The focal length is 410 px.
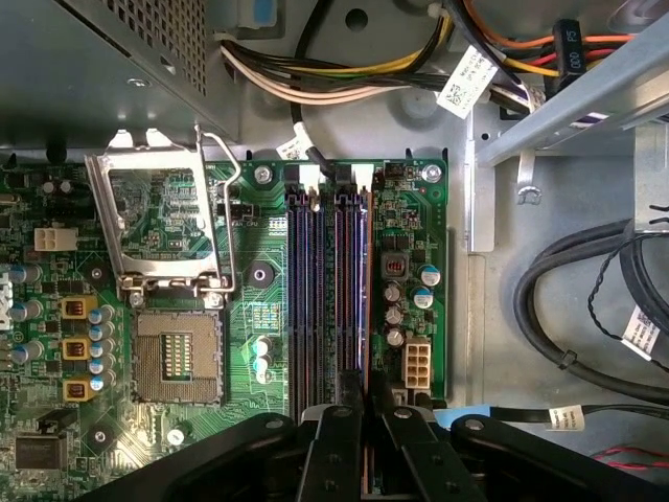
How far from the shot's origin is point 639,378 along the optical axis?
18.4 centimetres

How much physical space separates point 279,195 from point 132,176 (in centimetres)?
6.3

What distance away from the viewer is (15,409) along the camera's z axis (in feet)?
0.62

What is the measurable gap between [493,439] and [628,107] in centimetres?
9.7

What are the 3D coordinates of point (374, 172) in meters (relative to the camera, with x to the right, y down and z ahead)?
(0.016, -0.033, 0.163)

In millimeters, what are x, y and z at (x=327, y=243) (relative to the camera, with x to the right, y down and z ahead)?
(-3, -5, 175)

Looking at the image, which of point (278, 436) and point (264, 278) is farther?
point (264, 278)

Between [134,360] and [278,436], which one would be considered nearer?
[278,436]

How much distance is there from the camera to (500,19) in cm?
14.9

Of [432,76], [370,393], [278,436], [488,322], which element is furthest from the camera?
[488,322]

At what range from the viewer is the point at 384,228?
0.18m

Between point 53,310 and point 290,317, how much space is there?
11.0 cm

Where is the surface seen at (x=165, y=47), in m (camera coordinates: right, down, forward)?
(-0.049, -0.060, 0.118)

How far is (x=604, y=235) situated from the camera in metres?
0.17

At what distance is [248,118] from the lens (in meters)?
0.19

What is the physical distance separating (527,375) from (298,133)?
152mm

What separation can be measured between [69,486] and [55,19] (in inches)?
7.92

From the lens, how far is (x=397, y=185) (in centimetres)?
17.6

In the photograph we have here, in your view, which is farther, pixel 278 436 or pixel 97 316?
pixel 97 316

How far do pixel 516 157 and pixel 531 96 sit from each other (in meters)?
0.05

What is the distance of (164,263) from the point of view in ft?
0.58

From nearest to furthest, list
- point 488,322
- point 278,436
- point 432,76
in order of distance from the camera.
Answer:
point 278,436
point 432,76
point 488,322

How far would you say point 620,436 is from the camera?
0.19m
